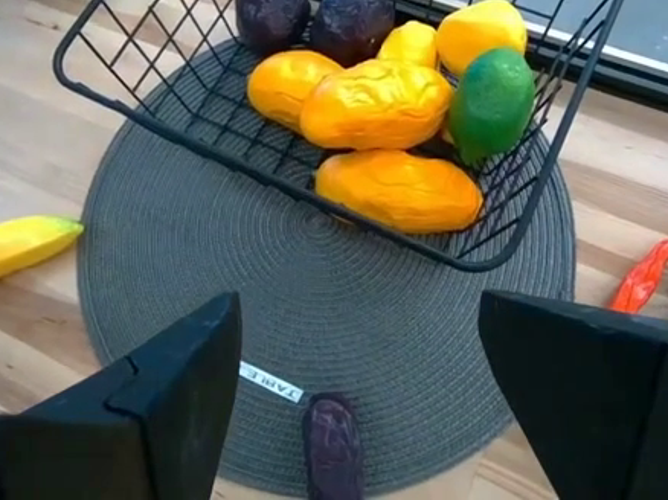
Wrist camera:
Hey, is the hand aimed at the green fruit at pixel (493, 102) to within about 5 cm? Yes or no?
no
Say the depth of the yellow curved banana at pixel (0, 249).
36.2 cm
What is the projected distance from the fingertips to the green fruit at pixel (493, 102) along the approach direction?
20.7 cm
